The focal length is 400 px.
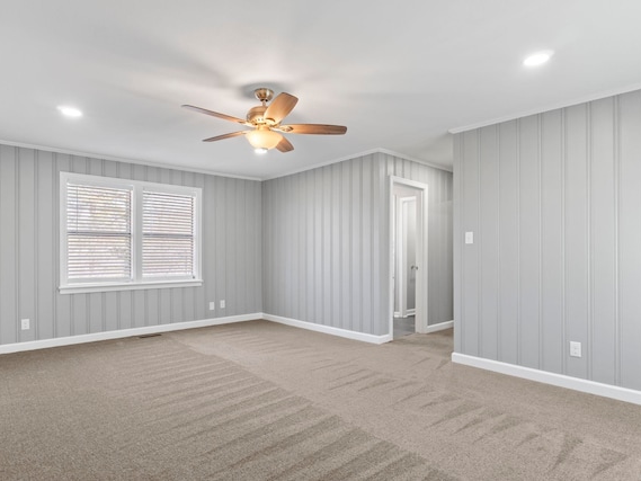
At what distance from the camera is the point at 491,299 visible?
399cm

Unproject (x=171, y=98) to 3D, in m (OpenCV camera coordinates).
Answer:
(-1.26, -1.20, 3.32)

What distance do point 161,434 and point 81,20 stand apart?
252 centimetres

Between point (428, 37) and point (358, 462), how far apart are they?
8.24 ft

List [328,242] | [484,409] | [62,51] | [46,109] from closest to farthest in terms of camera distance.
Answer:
1. [62,51]
2. [484,409]
3. [46,109]
4. [328,242]

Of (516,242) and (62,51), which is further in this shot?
(516,242)

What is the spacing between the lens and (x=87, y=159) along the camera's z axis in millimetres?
5215

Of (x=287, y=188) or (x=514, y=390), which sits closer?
(x=514, y=390)

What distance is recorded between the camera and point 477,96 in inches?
132

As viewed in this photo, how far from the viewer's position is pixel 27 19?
2167 millimetres

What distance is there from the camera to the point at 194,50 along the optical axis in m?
2.52

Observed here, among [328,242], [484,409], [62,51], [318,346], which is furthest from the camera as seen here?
[328,242]

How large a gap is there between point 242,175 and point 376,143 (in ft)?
8.86

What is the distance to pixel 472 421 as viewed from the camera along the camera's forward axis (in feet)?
9.03

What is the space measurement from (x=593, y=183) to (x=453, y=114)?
132cm

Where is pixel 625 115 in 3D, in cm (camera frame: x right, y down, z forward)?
(244, -100, 322)

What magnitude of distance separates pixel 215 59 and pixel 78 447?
260cm

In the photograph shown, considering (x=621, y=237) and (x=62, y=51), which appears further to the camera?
(x=621, y=237)

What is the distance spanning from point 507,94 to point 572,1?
49.1 inches

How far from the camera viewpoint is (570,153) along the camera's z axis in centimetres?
350

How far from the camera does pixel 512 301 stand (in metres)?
3.85

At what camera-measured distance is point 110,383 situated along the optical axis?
3515mm

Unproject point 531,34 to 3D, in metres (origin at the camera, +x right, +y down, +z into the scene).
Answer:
(1.25, -1.23, 2.38)
